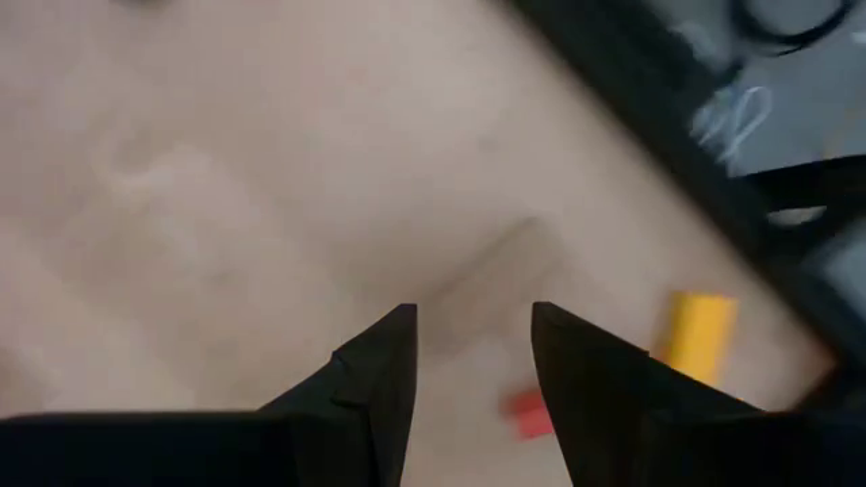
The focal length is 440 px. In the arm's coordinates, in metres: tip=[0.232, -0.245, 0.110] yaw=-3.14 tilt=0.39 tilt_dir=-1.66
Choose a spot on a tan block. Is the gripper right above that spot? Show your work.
Tan block: at (491, 275)
Going straight down, the gripper lands at: (447, 287)
Offset right in the picture ≈ 0.022 m
Offset up in the picture ≈ 0.007 m
Picture right, in the arm's axes = (cos(yaw), sin(yaw)) = (cos(-3.14), sin(-3.14)) = (-1.000, -0.002)
Picture up, in the arm's axes = (-sin(yaw), cos(yaw)) = (0.002, -1.000)
Move = offset right × picture right + offset up × picture up = 0.022 × (-1.000, -0.002) + 0.007 × (0.002, -1.000) = (-0.022, -0.007) m
Goal = tip + move = (0.232, -0.245) + (-0.022, -0.007) = (0.210, -0.252) m
Length of the move = √((-0.022)² + (-0.007)²) = 0.023 m
Lined up (within 0.02 m)? 0.023 ≥ 0.02, so no
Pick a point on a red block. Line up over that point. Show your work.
Red block: at (528, 411)
Going straight down, the gripper lands at: (447, 287)
Offset right in the picture ≈ 0.041 m
Offset up in the picture ≈ -0.062 m
Picture right, in the arm's axes = (cos(yaw), sin(yaw)) = (cos(-3.14), sin(-3.14)) = (-1.000, -0.002)
Picture up, in the arm's axes = (-sin(yaw), cos(yaw)) = (0.002, -1.000)
Move = offset right × picture right + offset up × picture up = 0.041 × (-1.000, -0.002) + (-0.062) × (0.002, -1.000) = (-0.041, 0.062) m
Goal = tip + move = (0.232, -0.245) + (-0.041, 0.062) = (0.191, -0.183) m
Length of the move = √((-0.041)² + 0.062²) = 0.074 m
Lined up before the move (within 0.02 m)? 0.074 ≥ 0.02, so no
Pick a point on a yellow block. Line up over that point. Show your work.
Yellow block: at (700, 336)
Going straight down, the gripper lands at: (447, 287)
Offset right in the picture ≈ 0.125 m
Offset up in the picture ≈ -0.023 m
Picture right, in the arm's axes = (cos(yaw), sin(yaw)) = (cos(-3.14), sin(-3.14)) = (-1.000, -0.002)
Picture up, in the arm's axes = (-sin(yaw), cos(yaw)) = (0.002, -1.000)
Move = offset right × picture right + offset up × picture up = 0.125 × (-1.000, -0.002) + (-0.023) × (0.002, -1.000) = (-0.125, 0.023) m
Goal = tip + move = (0.232, -0.245) + (-0.125, 0.023) = (0.107, -0.222) m
Length of the move = √((-0.125)² + 0.023²) = 0.127 m
Lined up before the move (within 0.02 m)? 0.127 ≥ 0.02, so no
